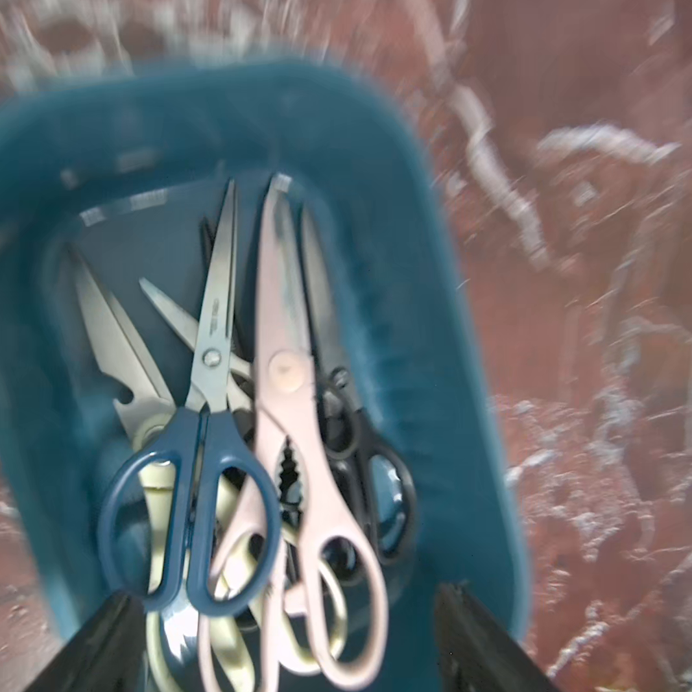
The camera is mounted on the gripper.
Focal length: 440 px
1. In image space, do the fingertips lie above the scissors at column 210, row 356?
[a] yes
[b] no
b
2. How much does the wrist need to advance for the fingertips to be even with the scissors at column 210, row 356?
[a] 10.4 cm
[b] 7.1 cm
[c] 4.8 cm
a
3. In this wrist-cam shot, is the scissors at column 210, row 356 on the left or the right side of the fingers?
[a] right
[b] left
b
